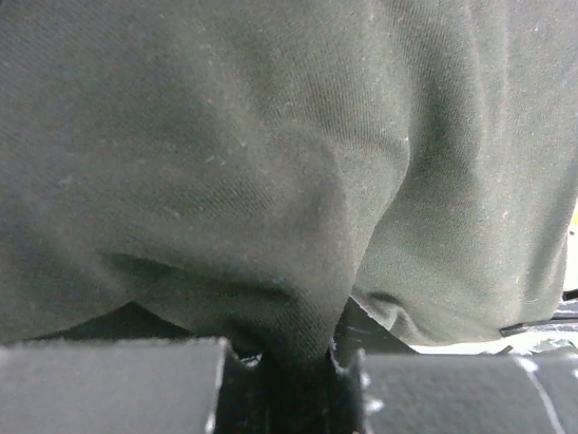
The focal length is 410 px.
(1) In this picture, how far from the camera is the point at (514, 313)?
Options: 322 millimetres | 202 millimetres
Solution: 202 millimetres
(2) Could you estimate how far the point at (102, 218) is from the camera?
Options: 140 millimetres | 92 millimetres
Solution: 92 millimetres
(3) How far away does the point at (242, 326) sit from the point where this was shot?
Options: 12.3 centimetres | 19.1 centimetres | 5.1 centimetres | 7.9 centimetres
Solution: 7.9 centimetres
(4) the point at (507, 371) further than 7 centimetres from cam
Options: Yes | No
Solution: No
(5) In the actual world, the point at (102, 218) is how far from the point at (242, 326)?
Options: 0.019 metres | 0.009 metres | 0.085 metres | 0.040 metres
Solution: 0.040 metres
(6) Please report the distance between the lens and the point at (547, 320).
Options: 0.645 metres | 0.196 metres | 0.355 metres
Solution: 0.196 metres
